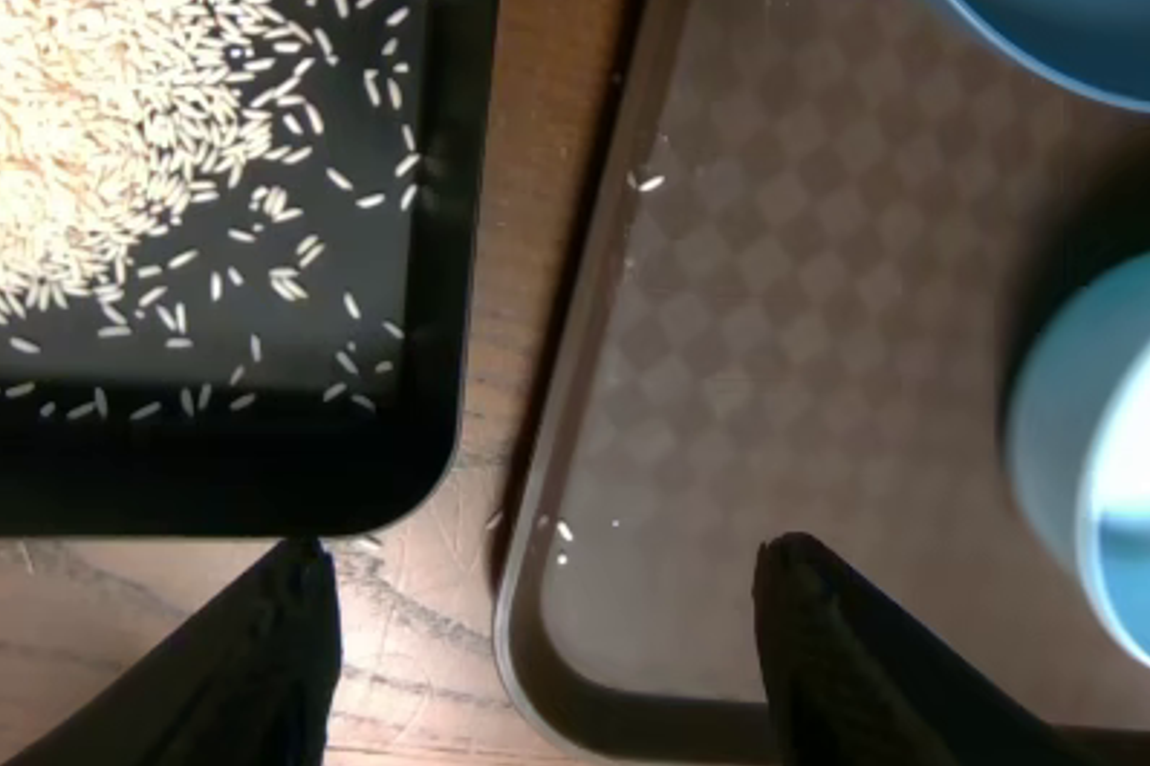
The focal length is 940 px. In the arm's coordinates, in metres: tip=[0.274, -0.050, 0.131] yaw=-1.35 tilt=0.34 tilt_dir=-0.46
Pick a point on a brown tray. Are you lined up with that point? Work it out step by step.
Brown tray: at (900, 195)
Where the gripper would land: (410, 288)
Gap right in the image ≈ 0.130 m
Gap up in the image ≈ 0.020 m
Image right, in the arm's axes = (cos(yaw), sin(yaw)) = (cos(-1.35), sin(-1.35)) = (0.219, -0.976)
Image up, in the arm's axes = (-sin(yaw), cos(yaw)) = (0.976, 0.219)
Move = gap right * image right + gap up * image up = 0.130 * (0.219, -0.976) + 0.020 * (0.976, 0.219) = (0.048, -0.122) m
New position = tip + move = (0.274, -0.050) + (0.048, -0.122) = (0.322, -0.172) m
Distance to move = sqrt(0.048^2 + (-0.122)^2) = 0.131 m
Lined up (within 0.02 m)? 0.131 >= 0.02, so no
